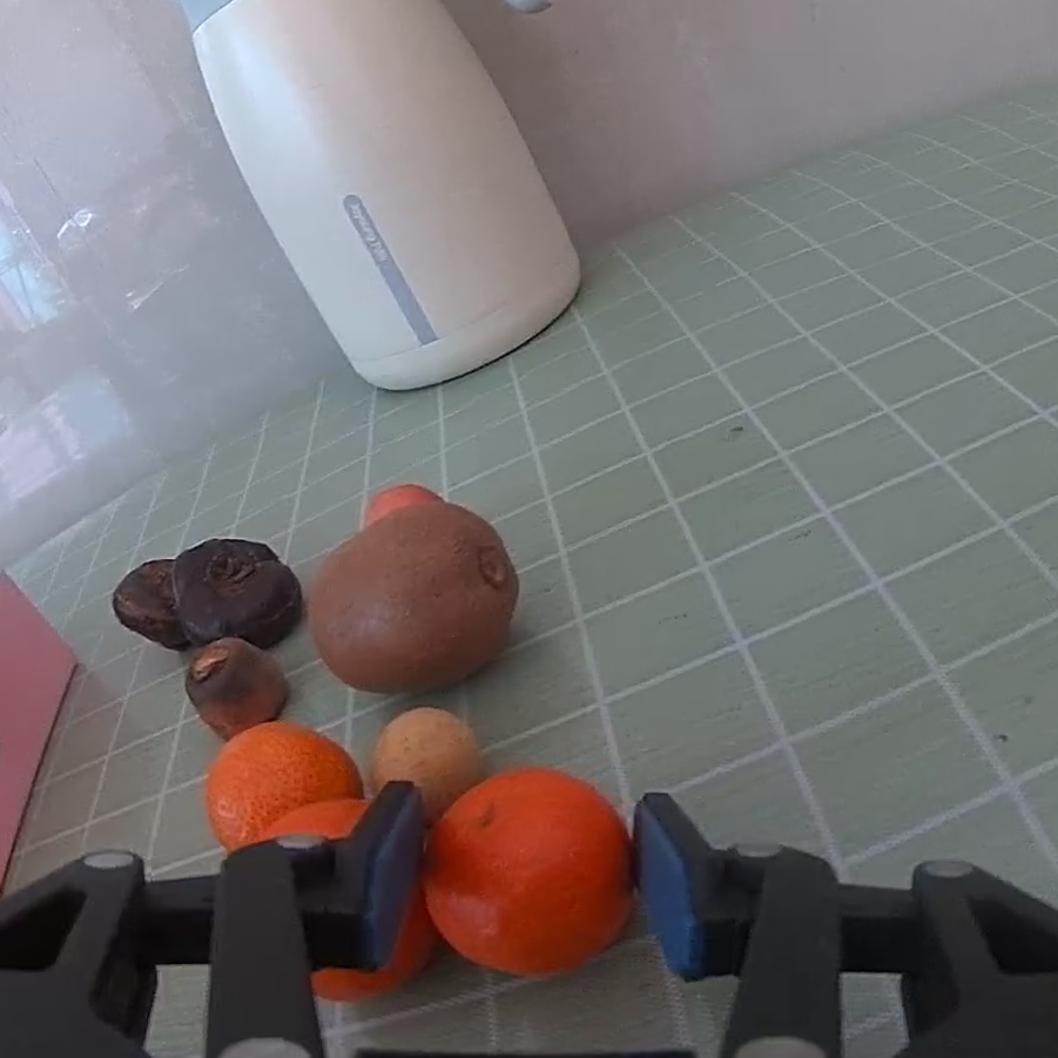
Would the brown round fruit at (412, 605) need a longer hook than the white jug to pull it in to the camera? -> no
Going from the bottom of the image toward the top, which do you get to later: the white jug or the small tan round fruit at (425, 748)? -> the white jug
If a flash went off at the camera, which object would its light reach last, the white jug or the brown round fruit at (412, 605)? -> the white jug
